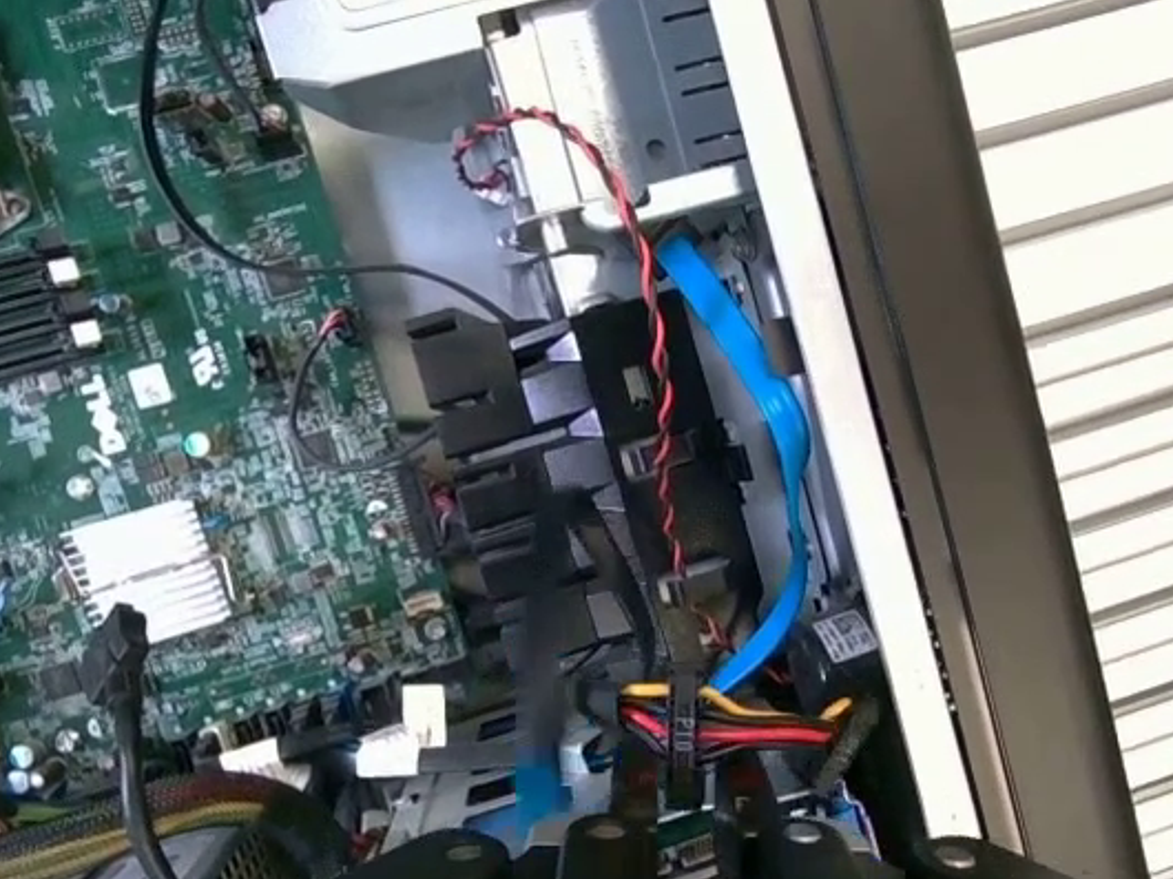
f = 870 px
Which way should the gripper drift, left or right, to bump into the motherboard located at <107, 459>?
Left

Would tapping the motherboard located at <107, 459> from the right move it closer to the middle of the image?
No

